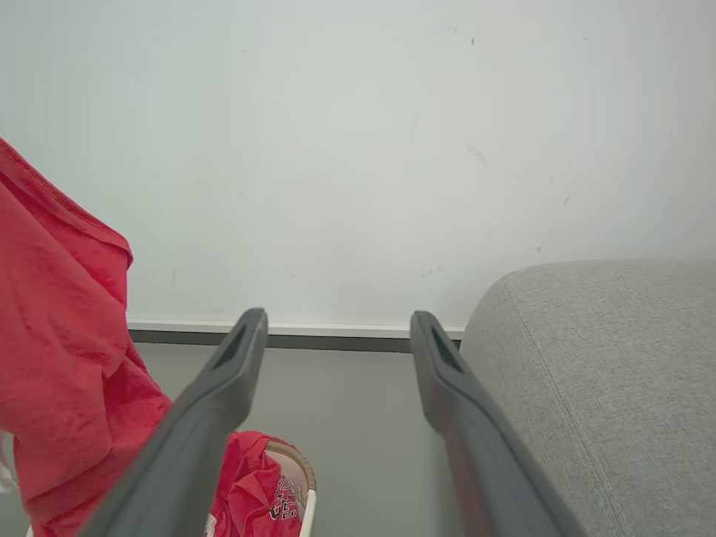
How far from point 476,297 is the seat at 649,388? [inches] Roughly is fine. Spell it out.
twenty inches
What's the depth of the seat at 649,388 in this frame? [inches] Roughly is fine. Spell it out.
ten inches
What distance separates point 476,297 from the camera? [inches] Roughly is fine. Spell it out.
thirty inches
